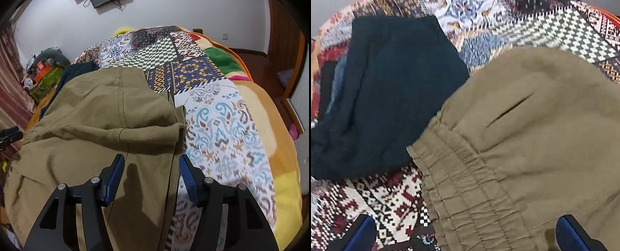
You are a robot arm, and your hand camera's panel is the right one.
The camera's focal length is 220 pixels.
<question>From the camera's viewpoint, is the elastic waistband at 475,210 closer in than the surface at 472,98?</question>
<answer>Yes.</answer>
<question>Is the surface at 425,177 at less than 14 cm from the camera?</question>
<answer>No.</answer>
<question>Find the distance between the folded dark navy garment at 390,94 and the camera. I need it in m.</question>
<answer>Around 0.299 m.</answer>
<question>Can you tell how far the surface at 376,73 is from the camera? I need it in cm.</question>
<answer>The depth is 31.7 cm.</answer>
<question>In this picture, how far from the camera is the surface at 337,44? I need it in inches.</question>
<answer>I'd say 16.9 in.</answer>
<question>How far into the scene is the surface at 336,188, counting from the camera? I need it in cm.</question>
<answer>The camera is 25.1 cm from the surface at 336,188.</answer>
